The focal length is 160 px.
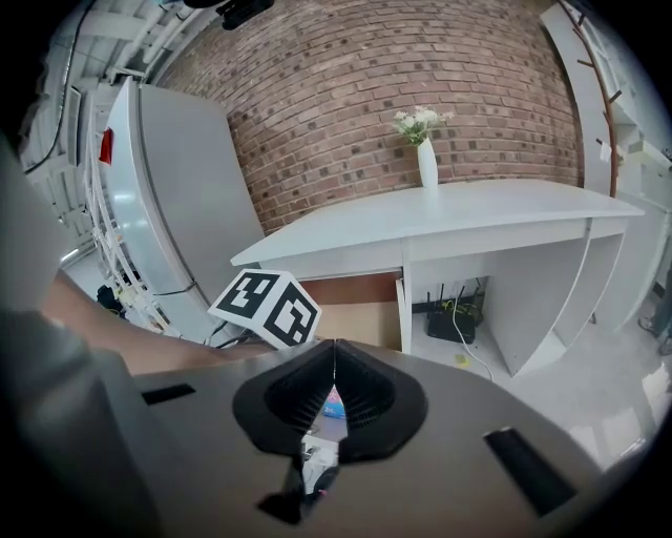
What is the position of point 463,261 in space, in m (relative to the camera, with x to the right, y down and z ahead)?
(0.584, -0.024, 0.635)

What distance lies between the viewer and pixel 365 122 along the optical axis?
553mm

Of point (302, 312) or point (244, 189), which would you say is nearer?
point (302, 312)

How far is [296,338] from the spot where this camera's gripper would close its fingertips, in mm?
48

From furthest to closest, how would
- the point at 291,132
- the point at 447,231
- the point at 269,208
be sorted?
the point at 269,208, the point at 291,132, the point at 447,231

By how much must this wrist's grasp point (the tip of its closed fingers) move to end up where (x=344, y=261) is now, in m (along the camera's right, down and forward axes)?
(0.018, -0.062, 0.184)

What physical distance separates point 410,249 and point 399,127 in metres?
0.551

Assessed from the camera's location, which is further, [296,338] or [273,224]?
[273,224]

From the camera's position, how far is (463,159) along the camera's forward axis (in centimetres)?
53.4

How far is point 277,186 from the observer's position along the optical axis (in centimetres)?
77.1

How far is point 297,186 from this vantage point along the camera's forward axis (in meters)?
0.754

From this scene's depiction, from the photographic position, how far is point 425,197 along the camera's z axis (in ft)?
1.308

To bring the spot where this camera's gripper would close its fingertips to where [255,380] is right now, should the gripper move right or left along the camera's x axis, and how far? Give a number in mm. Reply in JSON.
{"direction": "left", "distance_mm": 27}

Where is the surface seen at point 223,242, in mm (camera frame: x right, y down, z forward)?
(-479, -99, 574)

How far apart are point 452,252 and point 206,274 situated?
719mm

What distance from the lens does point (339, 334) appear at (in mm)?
380

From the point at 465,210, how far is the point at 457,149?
24.83 inches

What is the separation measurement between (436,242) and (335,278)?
0.206m

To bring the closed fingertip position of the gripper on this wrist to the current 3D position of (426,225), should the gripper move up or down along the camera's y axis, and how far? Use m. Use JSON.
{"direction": "up", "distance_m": 0.103}

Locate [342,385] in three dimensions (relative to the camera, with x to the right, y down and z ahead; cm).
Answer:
(0.3, 7.5, 8.7)

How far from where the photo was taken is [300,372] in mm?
67

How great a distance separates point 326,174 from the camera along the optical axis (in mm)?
703

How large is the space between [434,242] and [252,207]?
0.872 metres

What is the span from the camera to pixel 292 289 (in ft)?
0.491

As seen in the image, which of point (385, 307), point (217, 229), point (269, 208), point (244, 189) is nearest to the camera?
point (385, 307)

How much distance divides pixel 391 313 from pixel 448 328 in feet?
2.160
